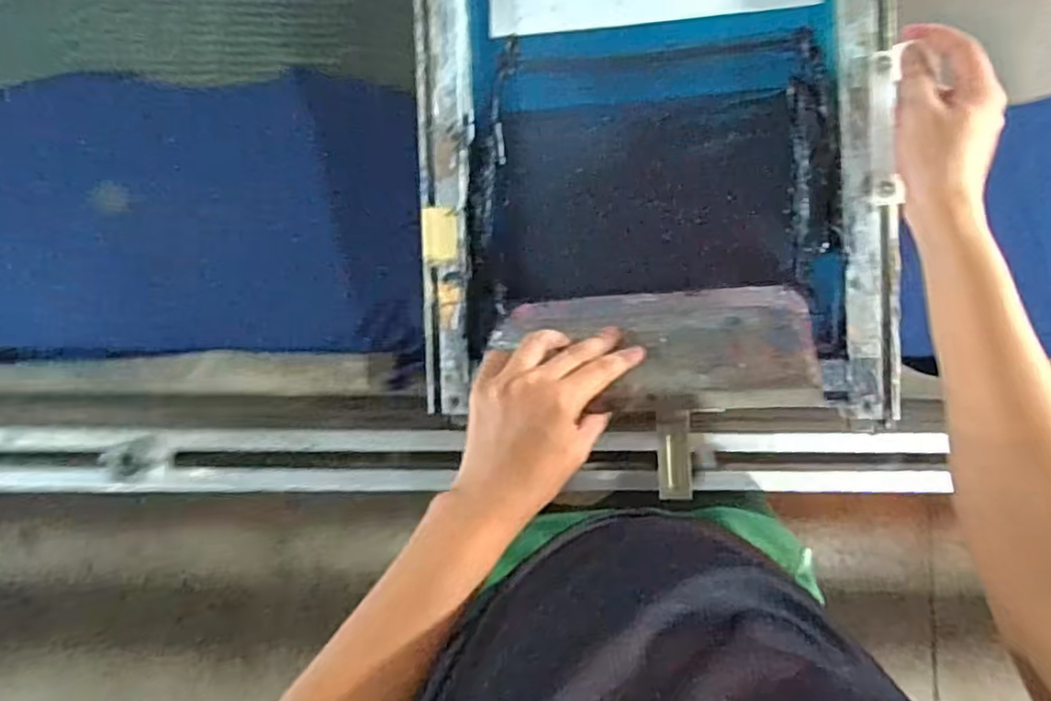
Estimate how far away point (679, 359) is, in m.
0.518
